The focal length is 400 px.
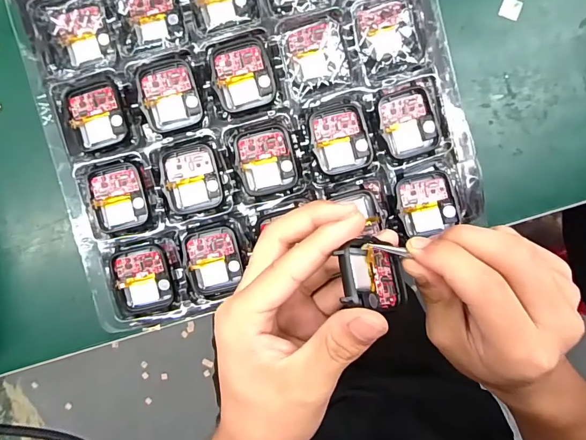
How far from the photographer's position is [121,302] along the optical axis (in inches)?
10.55

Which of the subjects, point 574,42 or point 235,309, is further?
point 574,42

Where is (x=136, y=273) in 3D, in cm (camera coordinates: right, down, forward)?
(-10.4, 3.6, 26.6)

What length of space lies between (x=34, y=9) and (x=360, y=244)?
0.849 ft

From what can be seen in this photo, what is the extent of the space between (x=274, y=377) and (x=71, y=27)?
0.857 ft

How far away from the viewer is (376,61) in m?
0.263

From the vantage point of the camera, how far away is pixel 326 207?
21.5cm

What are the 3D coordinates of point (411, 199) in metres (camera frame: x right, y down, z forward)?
(0.078, -0.014, 0.263)

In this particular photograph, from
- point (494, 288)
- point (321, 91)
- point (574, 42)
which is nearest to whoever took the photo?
point (494, 288)

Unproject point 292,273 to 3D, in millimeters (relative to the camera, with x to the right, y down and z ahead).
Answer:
(0, 26, 195)

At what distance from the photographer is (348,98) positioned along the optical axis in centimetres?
26.0

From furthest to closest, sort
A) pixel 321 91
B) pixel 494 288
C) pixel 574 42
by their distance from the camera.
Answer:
pixel 574 42 → pixel 321 91 → pixel 494 288

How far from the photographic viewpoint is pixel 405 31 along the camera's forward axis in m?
0.264

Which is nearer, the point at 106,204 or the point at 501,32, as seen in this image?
the point at 106,204

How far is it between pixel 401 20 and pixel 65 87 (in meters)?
0.227

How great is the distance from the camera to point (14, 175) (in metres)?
0.341

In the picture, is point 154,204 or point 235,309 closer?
point 235,309

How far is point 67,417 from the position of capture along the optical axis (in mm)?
1041

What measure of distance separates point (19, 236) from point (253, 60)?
0.822 feet

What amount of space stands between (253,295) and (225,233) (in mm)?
79

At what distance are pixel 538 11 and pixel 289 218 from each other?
28.0 cm

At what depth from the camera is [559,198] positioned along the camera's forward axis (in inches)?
13.15

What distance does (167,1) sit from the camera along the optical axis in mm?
272
